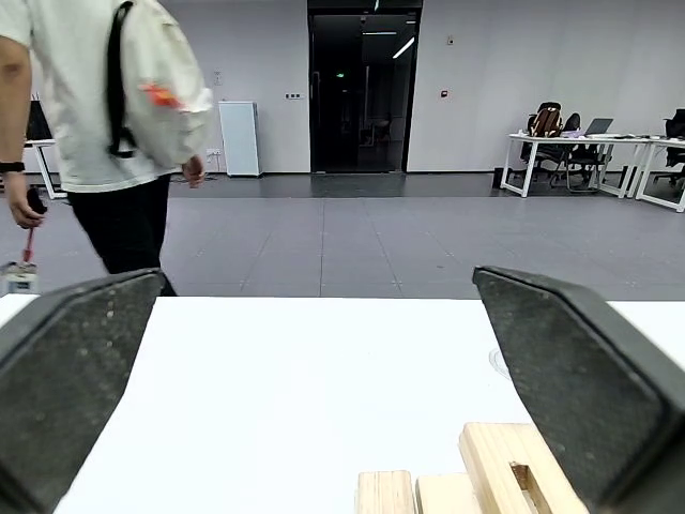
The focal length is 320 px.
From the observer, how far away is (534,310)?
0.07 meters

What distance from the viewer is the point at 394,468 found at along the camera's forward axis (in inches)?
10.26

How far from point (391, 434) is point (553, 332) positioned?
0.26 meters

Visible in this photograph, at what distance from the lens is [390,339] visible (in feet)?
1.36

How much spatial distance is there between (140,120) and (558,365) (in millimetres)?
1198

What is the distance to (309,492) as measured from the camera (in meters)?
0.24

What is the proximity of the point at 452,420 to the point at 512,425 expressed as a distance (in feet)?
0.17

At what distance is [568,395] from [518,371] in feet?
0.05

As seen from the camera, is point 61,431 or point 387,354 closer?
point 61,431

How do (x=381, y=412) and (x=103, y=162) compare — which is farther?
(x=103, y=162)

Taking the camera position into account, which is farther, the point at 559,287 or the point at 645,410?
the point at 559,287

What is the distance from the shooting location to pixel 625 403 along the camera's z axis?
0.05m

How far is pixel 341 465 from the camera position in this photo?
265 millimetres

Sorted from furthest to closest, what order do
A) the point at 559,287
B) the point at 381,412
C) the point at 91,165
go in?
the point at 91,165 > the point at 381,412 > the point at 559,287

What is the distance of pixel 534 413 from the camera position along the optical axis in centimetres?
7.4

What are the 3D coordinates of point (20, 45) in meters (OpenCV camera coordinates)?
(-0.832, -0.587, 0.810)

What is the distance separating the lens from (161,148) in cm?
101.5

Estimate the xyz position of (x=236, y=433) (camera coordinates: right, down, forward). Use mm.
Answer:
(-93, 147, 294)

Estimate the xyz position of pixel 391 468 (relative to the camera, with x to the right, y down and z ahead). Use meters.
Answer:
(0.042, 0.159, 0.261)

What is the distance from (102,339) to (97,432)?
20mm

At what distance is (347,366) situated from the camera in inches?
14.66

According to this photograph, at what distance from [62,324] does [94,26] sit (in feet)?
4.10

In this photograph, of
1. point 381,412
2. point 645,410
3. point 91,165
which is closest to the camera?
point 645,410
